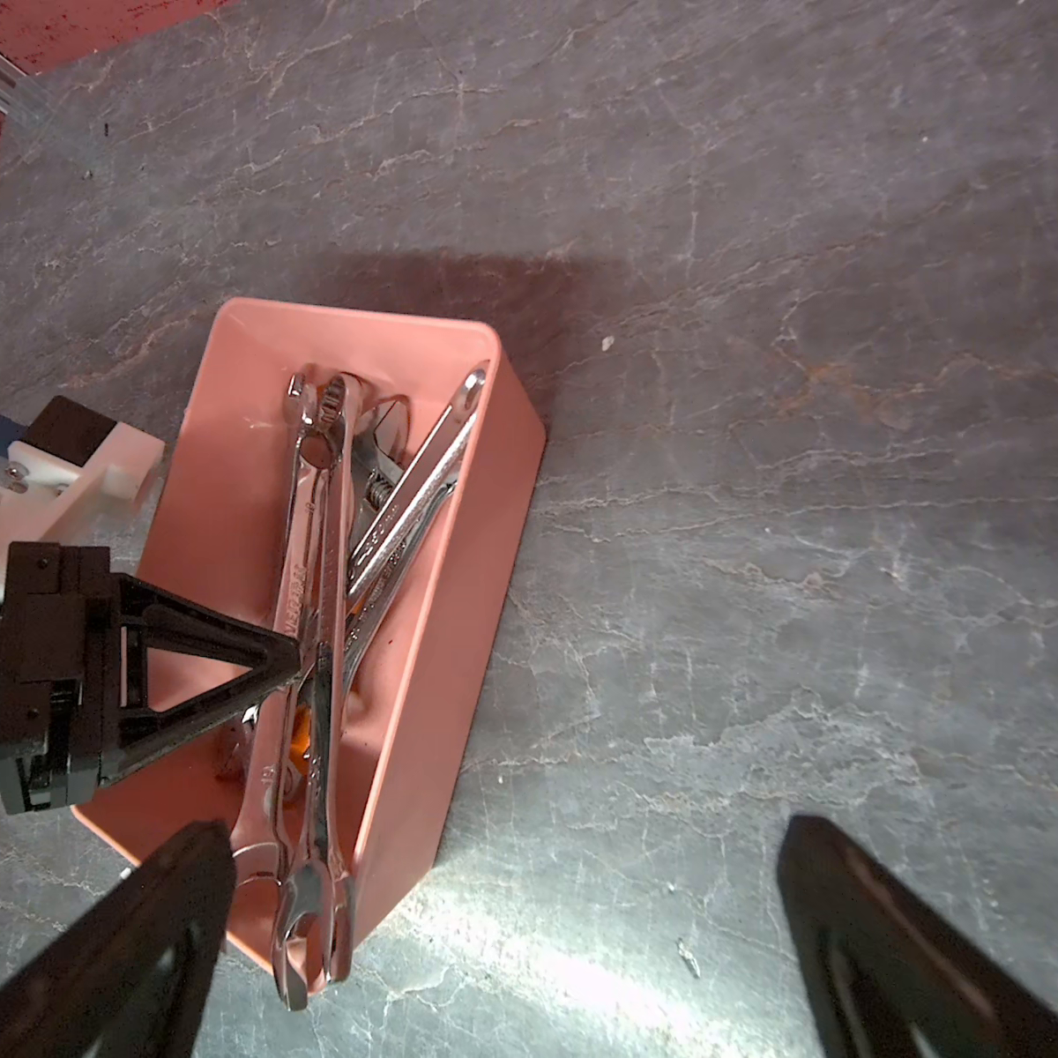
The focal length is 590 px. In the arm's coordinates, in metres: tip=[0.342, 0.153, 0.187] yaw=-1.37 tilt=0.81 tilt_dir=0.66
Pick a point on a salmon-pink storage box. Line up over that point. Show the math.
Salmon-pink storage box: at (216, 534)
Where the gripper would land: (672, 749)
Error right in the picture ~ -0.219 m
Error up in the picture ~ 0.093 m
Picture right, in the arm's axes = (cos(yaw), sin(yaw)) = (cos(-1.37), sin(-1.37)) = (0.199, -0.980)
Picture up, in the arm's axes = (-sin(yaw), cos(yaw)) = (0.980, 0.199)
Move = error right * picture right + error up * picture up = -0.219 * (0.199, -0.980) + 0.093 * (0.980, 0.199) = (0.048, 0.233) m
New position = tip + move = (0.342, 0.153) + (0.048, 0.233) = (0.390, 0.386) m
Distance to move = sqrt(0.048**2 + 0.233**2) = 0.238 m
Lined up already (within 0.02 m)? 0.238 >= 0.02, so no
